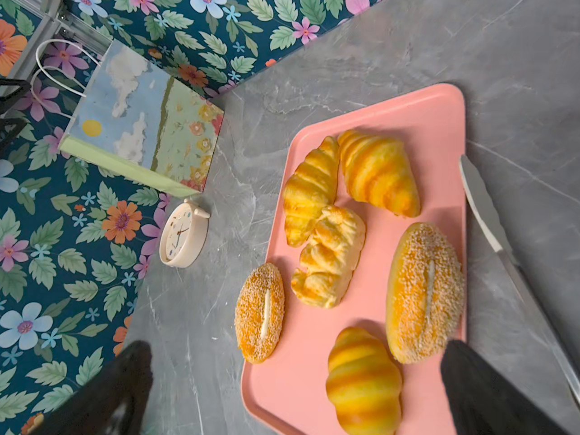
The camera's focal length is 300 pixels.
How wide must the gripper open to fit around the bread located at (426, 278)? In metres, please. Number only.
0.060

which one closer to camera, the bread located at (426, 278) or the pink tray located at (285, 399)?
bread

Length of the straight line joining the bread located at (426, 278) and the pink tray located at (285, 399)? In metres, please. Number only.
0.232

